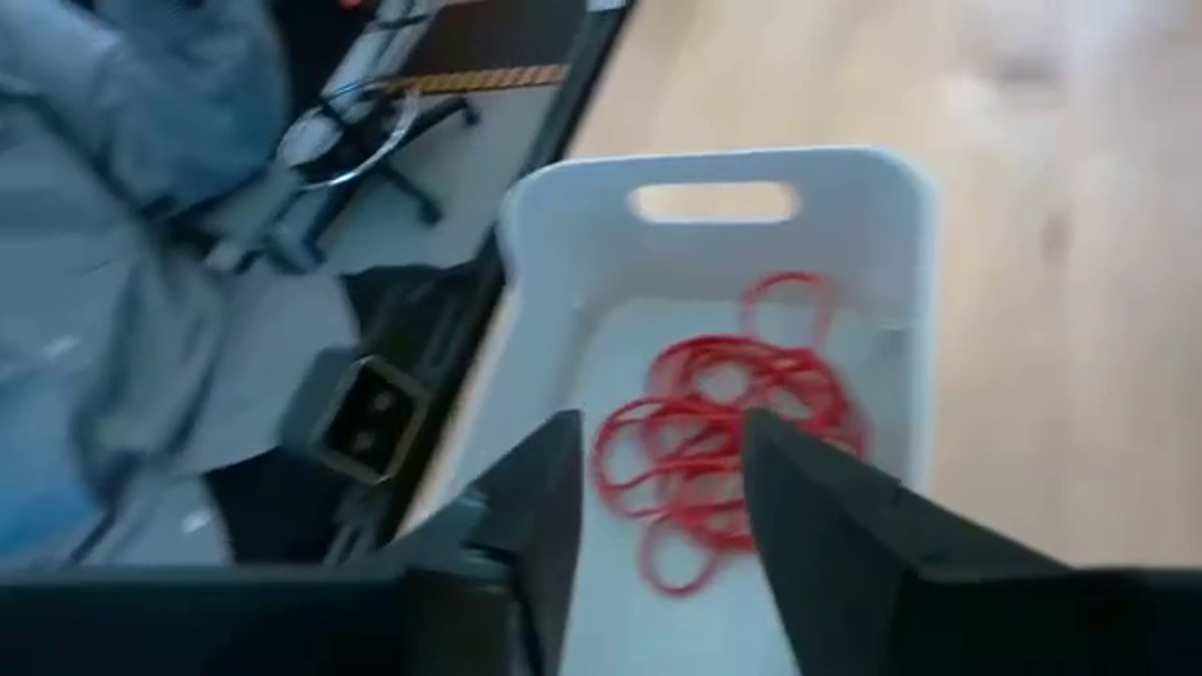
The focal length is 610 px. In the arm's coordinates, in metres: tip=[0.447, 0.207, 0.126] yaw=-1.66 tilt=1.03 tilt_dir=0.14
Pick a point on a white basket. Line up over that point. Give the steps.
White basket: pixel (628, 284)
Spot straight below the gripper: (759, 594)
Offset right in the image ≈ -0.035 m
Offset up in the image ≈ 0.125 m
Image right, in the arm's axes = (cos(yaw), sin(yaw)) = (cos(-1.66), sin(-1.66)) = (-0.089, -0.996)
Image up, in the arm's axes = (-sin(yaw), cos(yaw)) = (0.996, -0.089)
Move = offset right · image right + offset up · image up = -0.035 · (-0.089, -0.996) + 0.125 · (0.996, -0.089) = (0.128, 0.024) m
Target = tip + move = (0.447, 0.207) + (0.128, 0.024) = (0.575, 0.231) m
Distance to move = √(0.128² + 0.024²) = 0.130 m
Lined up before the move (within 0.02 m)? 0.130 ≥ 0.02, so no
